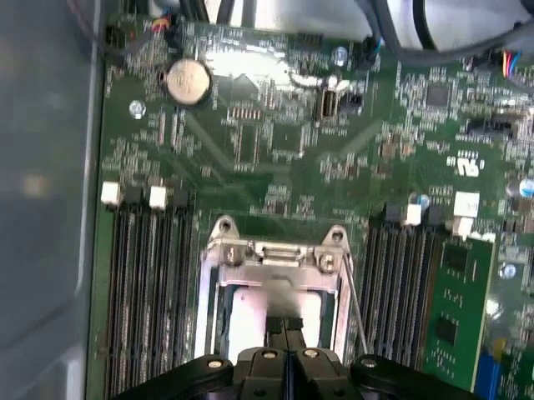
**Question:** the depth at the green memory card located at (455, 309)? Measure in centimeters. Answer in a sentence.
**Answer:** The camera is separated from the green memory card located at (455, 309) by 15.0 cm.

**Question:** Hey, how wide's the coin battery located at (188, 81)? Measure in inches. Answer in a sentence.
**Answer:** The estimated width of the coin battery located at (188, 81) is 0.8 in.

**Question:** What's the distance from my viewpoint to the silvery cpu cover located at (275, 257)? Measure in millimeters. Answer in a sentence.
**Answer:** From the viewpoint of this photo, the silvery cpu cover located at (275, 257) is 159 mm away.

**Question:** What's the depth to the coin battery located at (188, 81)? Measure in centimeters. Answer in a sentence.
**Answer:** The range from the camera to the coin battery located at (188, 81) is 15.2 cm.

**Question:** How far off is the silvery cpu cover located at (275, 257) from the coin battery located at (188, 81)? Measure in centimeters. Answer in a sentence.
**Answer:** The estimated distance from the silvery cpu cover located at (275, 257) to the coin battery located at (188, 81) is 9.2 cm.

